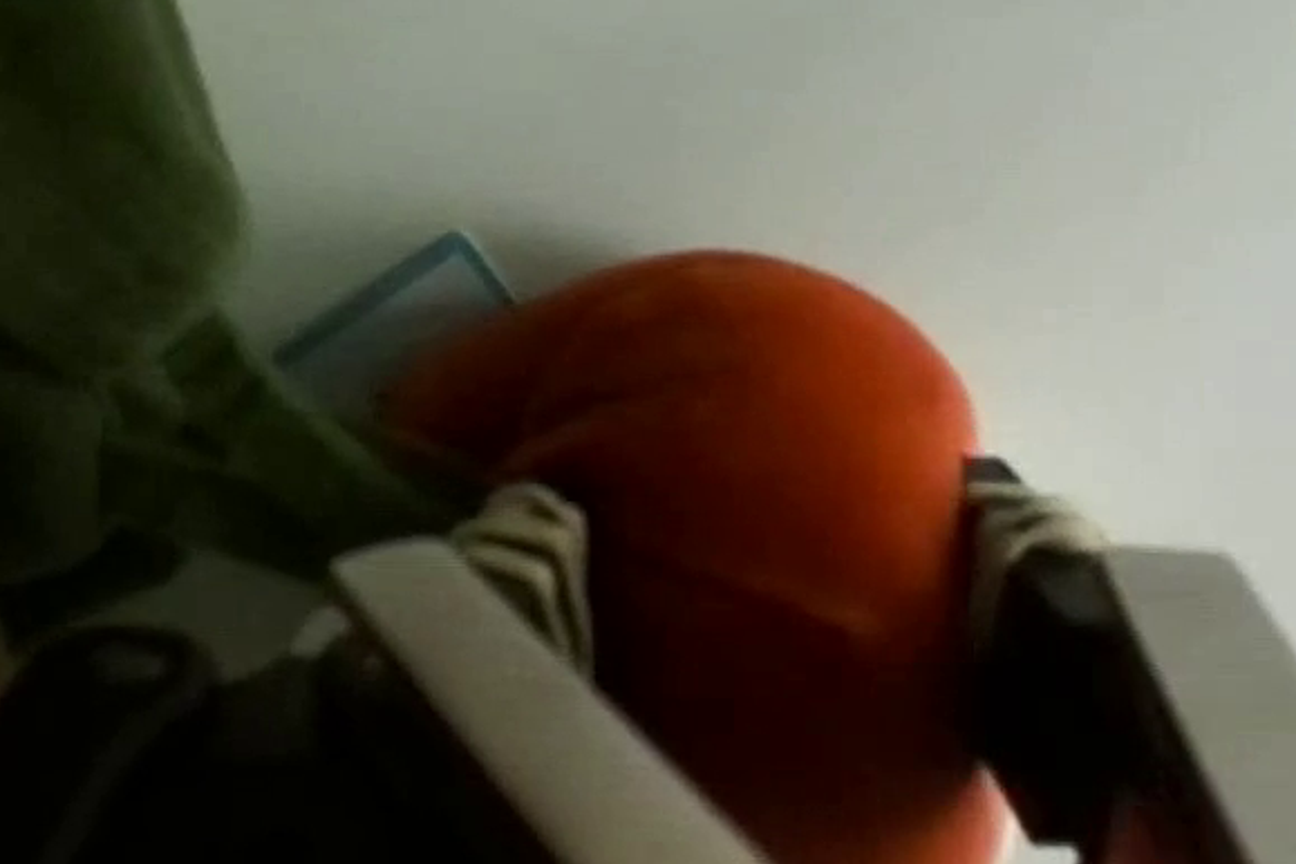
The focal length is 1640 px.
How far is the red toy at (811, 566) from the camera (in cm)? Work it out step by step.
Physical size ≈ 6.5 cm
Edge pixels: (583, 281), (1002, 805)
Apparent size = √((1002 - 583)² + (805 - 281)²) = 671 px
Distance = focal length × physical size / apparent size = 1640 × 6.5 / 671 = 15.9 cm
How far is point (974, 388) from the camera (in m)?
0.20
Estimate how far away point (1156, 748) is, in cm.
11.5
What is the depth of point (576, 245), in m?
0.19
